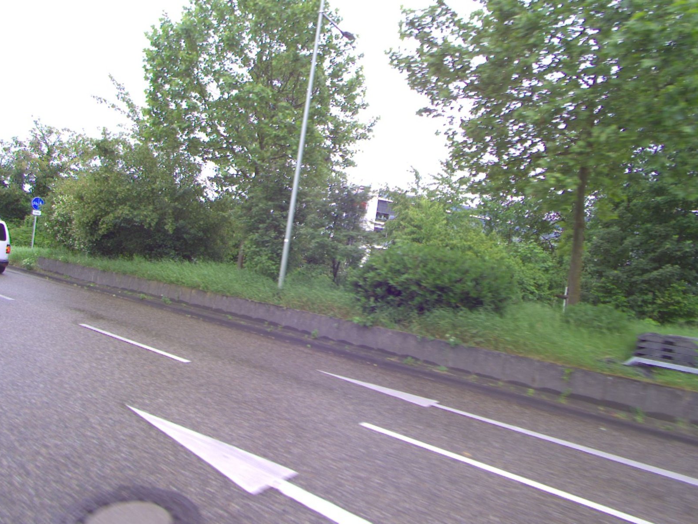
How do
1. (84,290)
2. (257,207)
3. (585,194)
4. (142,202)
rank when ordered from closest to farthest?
1. (585,194)
2. (257,207)
3. (84,290)
4. (142,202)

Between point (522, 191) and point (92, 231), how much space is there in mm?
14417

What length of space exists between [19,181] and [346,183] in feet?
94.4

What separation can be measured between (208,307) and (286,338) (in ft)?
10.6

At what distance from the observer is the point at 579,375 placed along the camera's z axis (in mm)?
7103

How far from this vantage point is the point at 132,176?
14.1m

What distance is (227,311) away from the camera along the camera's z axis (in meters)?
11.3

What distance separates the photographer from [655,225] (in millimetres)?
21968

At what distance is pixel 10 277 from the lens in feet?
46.1

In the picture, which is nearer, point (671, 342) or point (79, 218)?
point (671, 342)

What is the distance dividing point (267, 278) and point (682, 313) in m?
19.1

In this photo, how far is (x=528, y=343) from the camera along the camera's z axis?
762cm

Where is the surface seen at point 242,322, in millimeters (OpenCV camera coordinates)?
(-2641, 1448, 10515)

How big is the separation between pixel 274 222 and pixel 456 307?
540 centimetres

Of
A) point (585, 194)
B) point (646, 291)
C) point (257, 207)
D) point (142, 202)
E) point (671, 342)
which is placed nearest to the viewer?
point (671, 342)

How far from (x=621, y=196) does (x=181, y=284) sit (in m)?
11.6

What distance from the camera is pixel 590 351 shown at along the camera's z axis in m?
7.18

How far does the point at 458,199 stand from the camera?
25.9 metres

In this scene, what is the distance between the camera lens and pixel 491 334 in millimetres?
8063

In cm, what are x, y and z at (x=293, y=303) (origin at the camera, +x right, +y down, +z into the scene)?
(-135, 96, 1036)

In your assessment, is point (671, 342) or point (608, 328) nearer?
point (671, 342)

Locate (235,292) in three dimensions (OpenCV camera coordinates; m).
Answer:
(-3.04, 0.80, 11.33)

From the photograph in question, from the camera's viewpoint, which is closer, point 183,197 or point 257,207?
point 257,207
